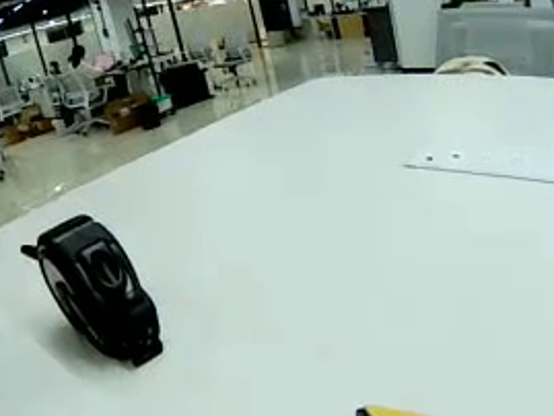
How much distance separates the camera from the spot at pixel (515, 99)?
690 millimeters
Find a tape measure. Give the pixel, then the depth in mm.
(99, 285), 247 millimeters
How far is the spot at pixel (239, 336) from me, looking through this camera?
274 millimeters
